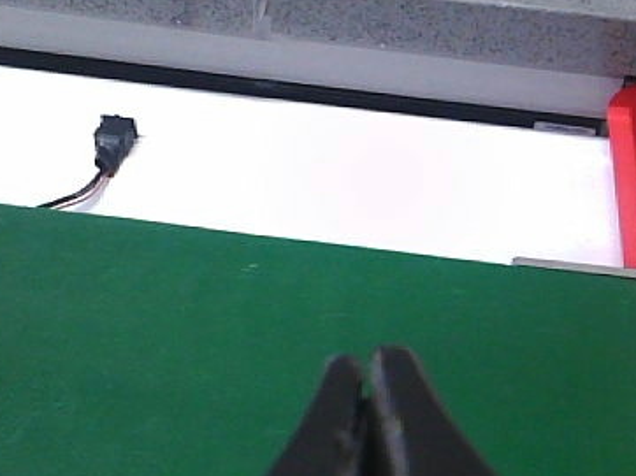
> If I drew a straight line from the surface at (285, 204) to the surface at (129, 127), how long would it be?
109 mm
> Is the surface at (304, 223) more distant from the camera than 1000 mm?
nope
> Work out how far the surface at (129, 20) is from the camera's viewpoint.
525 mm, roughly.
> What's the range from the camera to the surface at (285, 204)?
Looks like 500 mm.
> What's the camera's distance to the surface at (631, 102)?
Its depth is about 509 mm.
